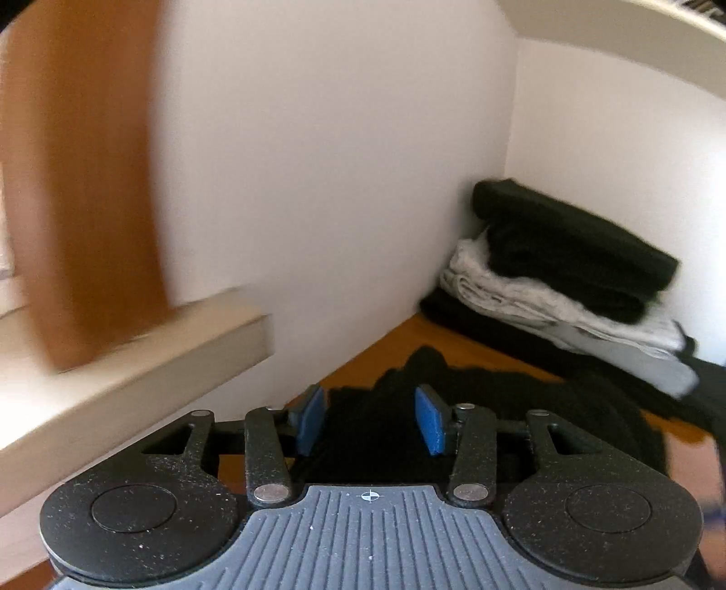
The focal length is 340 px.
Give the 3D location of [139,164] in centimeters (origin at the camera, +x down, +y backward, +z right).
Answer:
(-5.9, -10.5, -9.5)

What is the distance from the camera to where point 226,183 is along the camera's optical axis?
0.531 ft

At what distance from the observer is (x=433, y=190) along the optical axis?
343mm

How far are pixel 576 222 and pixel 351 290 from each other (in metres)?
0.26

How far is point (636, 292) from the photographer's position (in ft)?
0.94

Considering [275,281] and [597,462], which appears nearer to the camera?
[597,462]

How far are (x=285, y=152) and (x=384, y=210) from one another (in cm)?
12.2

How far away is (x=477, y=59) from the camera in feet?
1.08

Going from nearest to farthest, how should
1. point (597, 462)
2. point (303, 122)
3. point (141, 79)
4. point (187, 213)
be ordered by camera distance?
1. point (597, 462)
2. point (141, 79)
3. point (187, 213)
4. point (303, 122)

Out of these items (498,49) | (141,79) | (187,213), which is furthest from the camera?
(498,49)

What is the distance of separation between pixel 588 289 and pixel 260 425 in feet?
1.19

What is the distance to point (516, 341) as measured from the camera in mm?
328

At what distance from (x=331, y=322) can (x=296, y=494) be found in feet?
0.73

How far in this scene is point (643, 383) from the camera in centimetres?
26.8

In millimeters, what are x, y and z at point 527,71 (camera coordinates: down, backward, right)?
(-419, -434, 275)

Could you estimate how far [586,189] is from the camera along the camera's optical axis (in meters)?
0.46

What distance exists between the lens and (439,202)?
360mm

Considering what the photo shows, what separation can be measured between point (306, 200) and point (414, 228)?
5.95 inches

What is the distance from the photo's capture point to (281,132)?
17.7cm

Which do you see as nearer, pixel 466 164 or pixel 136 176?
pixel 136 176

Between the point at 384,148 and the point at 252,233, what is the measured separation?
14.1cm

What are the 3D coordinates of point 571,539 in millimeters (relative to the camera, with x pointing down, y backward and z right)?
(38, -39, 34)

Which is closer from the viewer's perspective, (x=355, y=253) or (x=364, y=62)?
(x=364, y=62)
